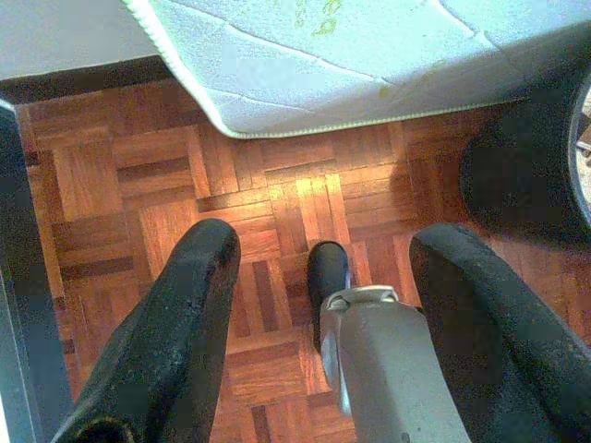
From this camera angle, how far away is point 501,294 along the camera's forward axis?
0.07 metres

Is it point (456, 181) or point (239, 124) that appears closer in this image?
point (239, 124)

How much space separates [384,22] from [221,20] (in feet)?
0.42

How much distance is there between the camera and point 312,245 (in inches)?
25.92

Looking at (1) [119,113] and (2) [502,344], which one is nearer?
(2) [502,344]

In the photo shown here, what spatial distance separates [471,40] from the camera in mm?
348

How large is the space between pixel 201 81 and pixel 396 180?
1.343ft

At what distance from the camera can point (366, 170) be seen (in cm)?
65.4

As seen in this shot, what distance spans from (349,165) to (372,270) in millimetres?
191

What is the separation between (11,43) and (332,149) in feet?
1.56

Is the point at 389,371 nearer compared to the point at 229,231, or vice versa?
the point at 229,231

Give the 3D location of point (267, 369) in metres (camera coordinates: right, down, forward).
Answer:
(-0.053, 0.261, 0.666)

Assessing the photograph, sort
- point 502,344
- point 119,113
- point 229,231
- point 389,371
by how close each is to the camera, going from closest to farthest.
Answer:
point 502,344
point 229,231
point 389,371
point 119,113

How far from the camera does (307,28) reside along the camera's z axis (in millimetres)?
278

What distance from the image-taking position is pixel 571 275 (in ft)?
2.26

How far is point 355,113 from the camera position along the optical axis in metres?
0.56

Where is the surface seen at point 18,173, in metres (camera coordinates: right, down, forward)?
(-0.451, -0.083, 0.595)

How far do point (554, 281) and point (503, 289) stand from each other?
77.2cm

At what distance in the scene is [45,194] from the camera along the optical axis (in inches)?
25.28

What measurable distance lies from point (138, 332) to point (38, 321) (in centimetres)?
68.3

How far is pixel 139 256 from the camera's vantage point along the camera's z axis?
0.65 m

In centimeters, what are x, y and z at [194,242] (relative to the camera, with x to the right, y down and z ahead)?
(-2.3, 0.4, 8.5)

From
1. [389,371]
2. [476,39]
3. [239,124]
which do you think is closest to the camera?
[389,371]
